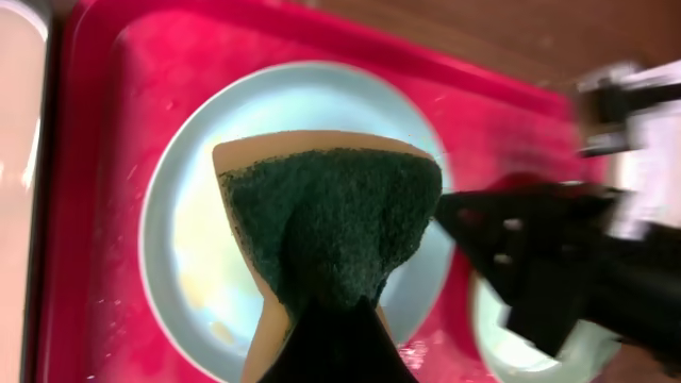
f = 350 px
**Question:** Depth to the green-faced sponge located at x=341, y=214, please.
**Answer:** Roughly 8.5 cm

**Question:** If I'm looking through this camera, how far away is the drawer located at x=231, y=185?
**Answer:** I don't see any drawer in this image.

